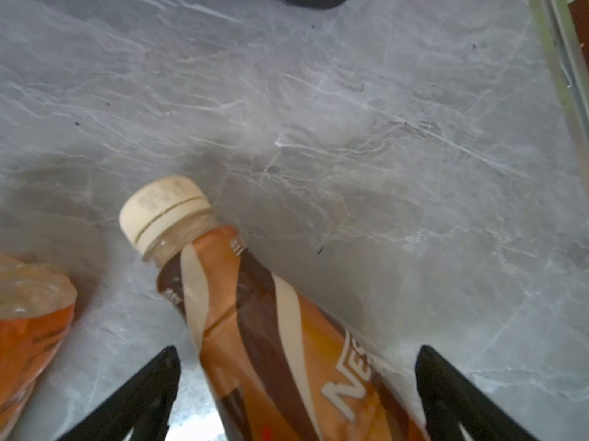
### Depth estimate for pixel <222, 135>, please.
13.0 cm.

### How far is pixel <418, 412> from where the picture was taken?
13.2 cm.

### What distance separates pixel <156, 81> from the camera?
12.9 cm.

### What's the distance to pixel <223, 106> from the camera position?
13.1 cm.

